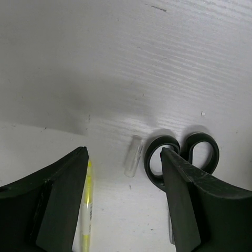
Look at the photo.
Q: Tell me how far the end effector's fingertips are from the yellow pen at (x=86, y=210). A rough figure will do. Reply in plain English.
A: The gap between the jaw tips and the yellow pen at (x=86, y=210) is about 87 millimeters.
